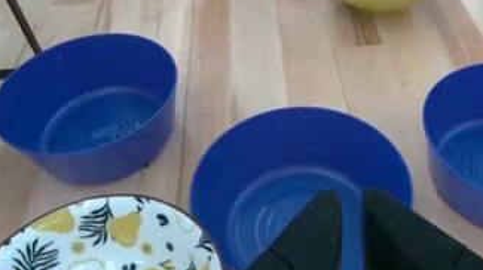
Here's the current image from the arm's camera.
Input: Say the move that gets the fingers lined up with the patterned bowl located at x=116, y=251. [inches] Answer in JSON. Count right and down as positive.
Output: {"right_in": -4.6, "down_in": 3.9}
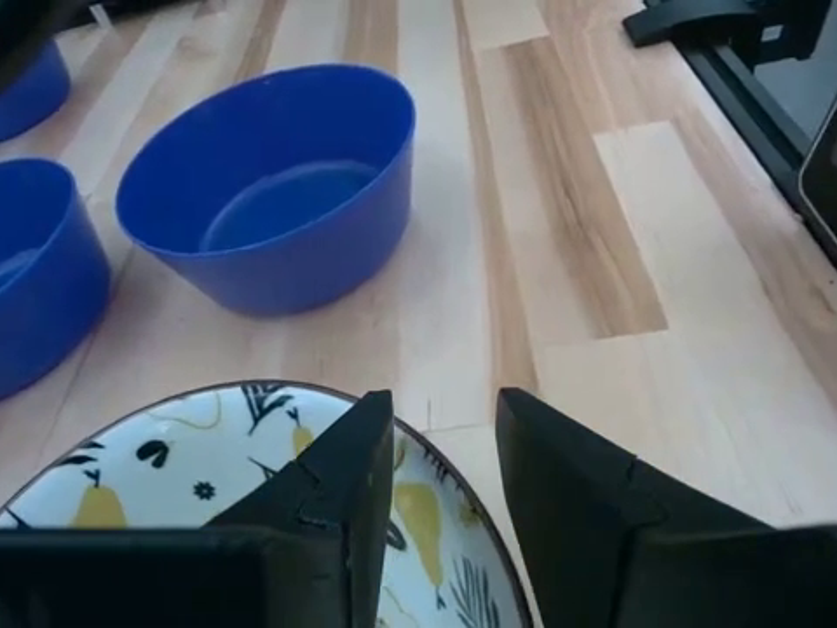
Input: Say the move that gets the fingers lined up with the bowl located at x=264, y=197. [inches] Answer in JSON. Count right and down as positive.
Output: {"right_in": -3.0, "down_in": -0.6}
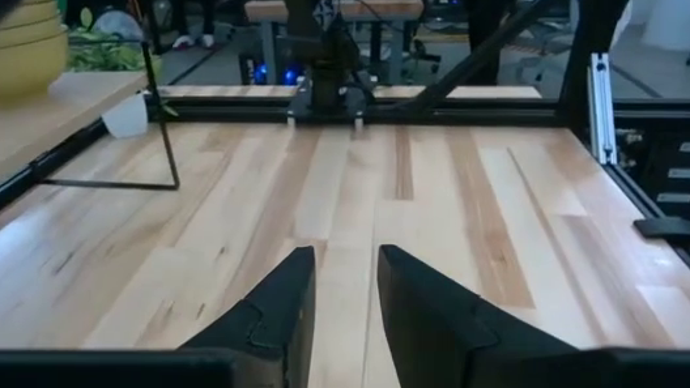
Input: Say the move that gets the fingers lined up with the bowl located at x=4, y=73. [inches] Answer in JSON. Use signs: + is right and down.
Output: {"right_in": -10.8, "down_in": -1.2}
